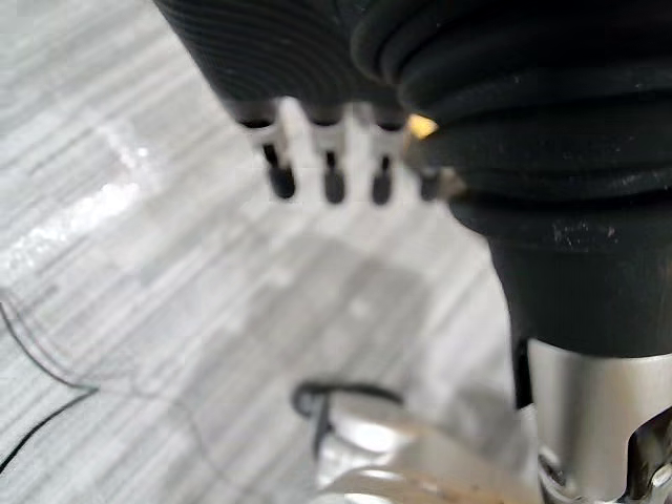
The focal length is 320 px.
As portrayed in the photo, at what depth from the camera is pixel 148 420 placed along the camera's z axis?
19.33 inches

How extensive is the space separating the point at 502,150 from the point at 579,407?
6.1 centimetres

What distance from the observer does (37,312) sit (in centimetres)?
49.2

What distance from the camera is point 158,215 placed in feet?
1.81

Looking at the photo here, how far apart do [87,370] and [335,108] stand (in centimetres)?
58.7

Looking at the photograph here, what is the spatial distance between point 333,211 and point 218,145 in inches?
9.69

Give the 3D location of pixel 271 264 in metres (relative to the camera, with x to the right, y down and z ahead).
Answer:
(-0.136, 0.001, 0.570)

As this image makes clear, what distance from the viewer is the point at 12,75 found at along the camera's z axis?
563mm

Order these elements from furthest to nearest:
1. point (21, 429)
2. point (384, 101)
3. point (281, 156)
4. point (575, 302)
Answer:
point (21, 429) > point (281, 156) > point (384, 101) > point (575, 302)

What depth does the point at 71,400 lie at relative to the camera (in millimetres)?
478

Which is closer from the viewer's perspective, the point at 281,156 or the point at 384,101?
the point at 384,101

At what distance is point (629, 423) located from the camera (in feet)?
0.23

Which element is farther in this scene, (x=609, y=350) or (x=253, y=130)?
(x=253, y=130)

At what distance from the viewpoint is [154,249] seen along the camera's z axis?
541 millimetres

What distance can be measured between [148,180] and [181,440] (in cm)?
43.3

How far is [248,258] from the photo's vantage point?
22.23 inches

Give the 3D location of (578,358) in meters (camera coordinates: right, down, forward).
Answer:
(0.049, 0.020, 0.069)

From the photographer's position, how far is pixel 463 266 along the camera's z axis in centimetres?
63.5

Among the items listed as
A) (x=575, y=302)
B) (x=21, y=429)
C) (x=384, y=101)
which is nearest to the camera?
(x=575, y=302)

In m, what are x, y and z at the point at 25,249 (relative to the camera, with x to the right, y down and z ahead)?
(-0.511, -0.023, 0.506)

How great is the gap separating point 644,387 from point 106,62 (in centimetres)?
84.8

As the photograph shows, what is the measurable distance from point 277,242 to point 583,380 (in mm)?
544

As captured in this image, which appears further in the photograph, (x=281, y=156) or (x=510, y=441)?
(x=510, y=441)
